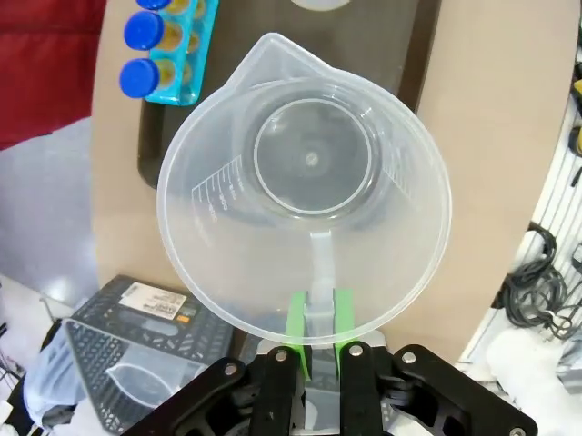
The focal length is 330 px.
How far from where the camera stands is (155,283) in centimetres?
45.0

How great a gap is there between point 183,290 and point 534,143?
0.52m

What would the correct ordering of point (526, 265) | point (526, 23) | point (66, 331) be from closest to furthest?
point (526, 23) < point (66, 331) < point (526, 265)

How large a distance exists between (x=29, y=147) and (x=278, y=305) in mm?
1925

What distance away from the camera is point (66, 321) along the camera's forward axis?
1.091ft

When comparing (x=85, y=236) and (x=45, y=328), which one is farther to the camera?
(x=45, y=328)

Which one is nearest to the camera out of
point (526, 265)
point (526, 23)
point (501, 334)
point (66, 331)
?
point (526, 23)

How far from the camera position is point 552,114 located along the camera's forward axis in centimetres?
31.0

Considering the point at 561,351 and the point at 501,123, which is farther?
the point at 561,351

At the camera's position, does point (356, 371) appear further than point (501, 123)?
No

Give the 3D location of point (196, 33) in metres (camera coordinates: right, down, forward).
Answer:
(-0.095, -0.187, 0.278)

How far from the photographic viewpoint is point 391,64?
310 mm

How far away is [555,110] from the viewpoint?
1.007ft

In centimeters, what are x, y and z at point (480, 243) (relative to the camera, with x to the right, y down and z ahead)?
(24.6, 2.8, 38.7)

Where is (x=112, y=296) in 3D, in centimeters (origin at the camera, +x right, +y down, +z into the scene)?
(-24.6, 10.0, 39.6)

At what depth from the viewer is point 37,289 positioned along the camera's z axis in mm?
1748

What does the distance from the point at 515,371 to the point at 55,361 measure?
5.189ft

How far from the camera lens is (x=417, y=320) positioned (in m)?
0.44

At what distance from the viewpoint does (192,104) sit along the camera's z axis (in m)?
0.32

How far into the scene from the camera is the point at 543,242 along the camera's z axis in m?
0.52

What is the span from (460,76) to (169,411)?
38.6 centimetres

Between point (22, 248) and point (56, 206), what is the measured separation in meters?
0.56

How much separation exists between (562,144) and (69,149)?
6.051 feet
